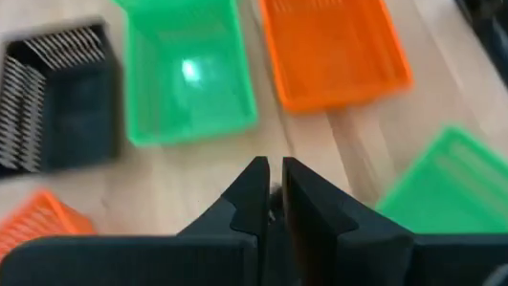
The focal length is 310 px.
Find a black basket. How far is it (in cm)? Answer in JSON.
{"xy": [55, 123], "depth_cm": 34.2}
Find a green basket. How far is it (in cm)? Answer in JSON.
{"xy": [190, 102], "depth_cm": 33.9}
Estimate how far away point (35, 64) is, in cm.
35.0
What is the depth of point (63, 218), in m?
0.266
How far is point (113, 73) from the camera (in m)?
0.340
